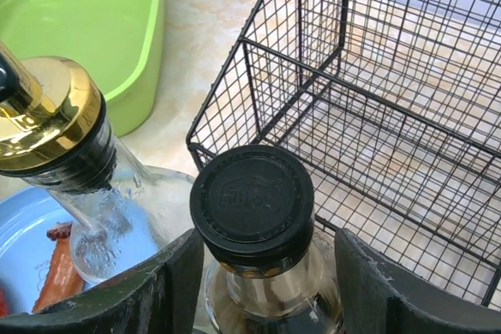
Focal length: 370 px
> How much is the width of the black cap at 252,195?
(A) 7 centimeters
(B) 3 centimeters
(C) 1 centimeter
(B)
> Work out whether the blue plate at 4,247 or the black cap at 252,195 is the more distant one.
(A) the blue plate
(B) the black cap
(A)
